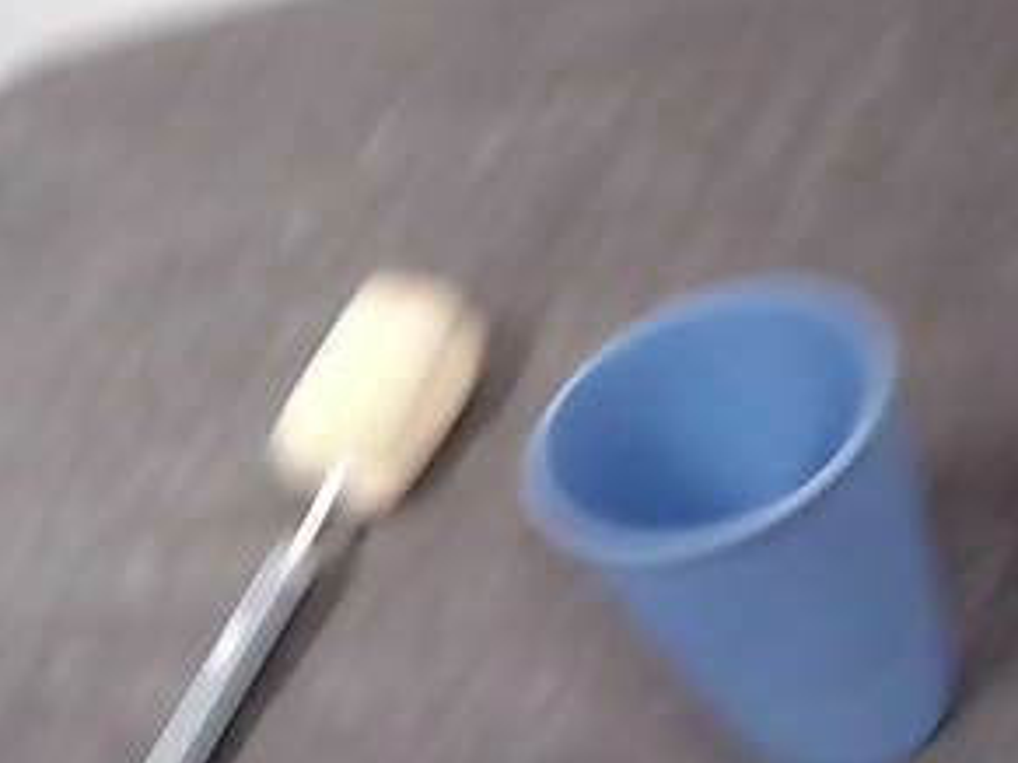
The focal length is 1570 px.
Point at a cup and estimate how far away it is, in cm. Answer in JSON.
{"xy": [722, 463], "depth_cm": 39.8}
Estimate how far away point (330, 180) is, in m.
0.745
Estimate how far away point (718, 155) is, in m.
0.603
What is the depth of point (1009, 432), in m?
0.445
